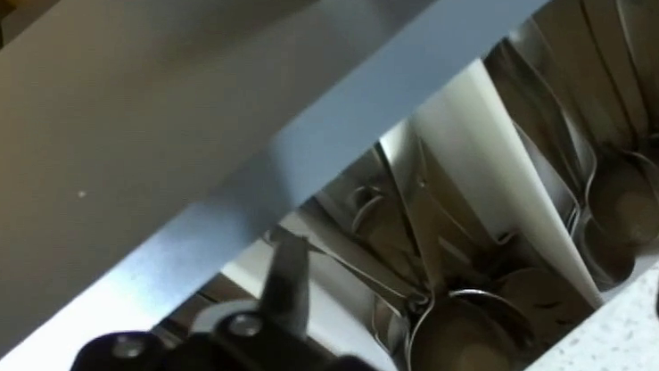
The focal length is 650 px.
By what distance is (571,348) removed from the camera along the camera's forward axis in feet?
0.71

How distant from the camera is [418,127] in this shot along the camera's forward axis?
27.2cm

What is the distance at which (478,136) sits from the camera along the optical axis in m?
0.27

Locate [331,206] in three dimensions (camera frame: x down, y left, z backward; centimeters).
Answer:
(0.8, -0.1, -26.5)

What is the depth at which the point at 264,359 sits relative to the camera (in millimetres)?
104

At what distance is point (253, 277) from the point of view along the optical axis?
0.852 ft

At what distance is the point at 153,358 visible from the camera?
10.4 centimetres

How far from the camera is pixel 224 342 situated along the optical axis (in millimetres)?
110

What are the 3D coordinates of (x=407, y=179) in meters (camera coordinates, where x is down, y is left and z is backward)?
(-0.002, -0.033, -0.276)

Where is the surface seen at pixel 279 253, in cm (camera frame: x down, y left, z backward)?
(1.5, 1.1, -14.2)

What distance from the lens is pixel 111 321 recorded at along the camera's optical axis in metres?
0.15

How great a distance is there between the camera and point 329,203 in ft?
0.87
